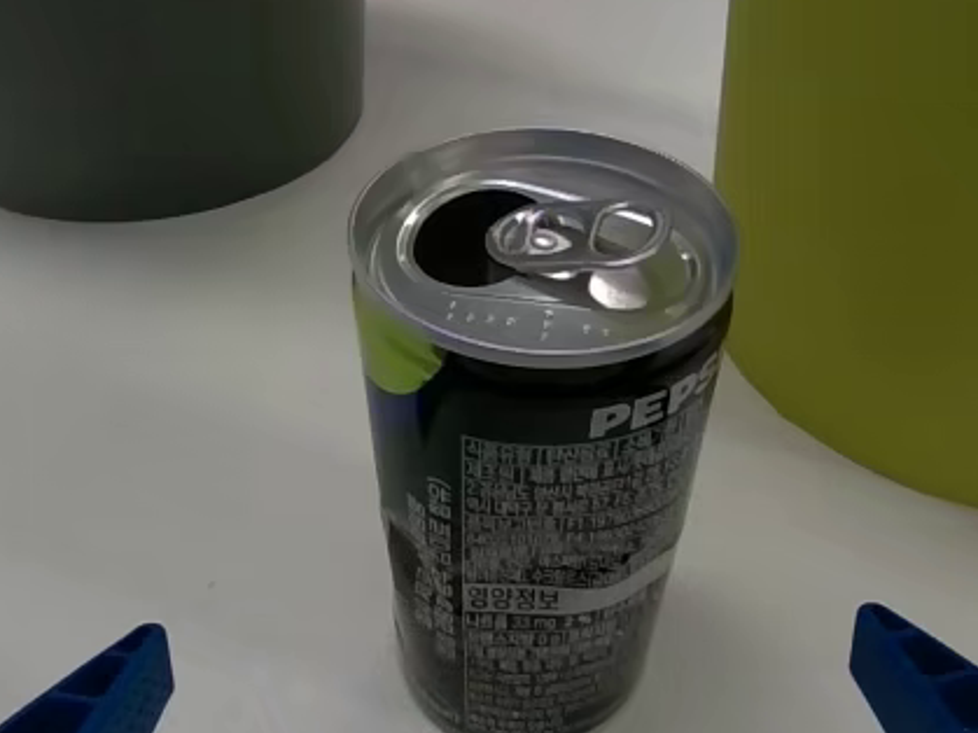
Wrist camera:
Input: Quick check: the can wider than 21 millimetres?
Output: Yep
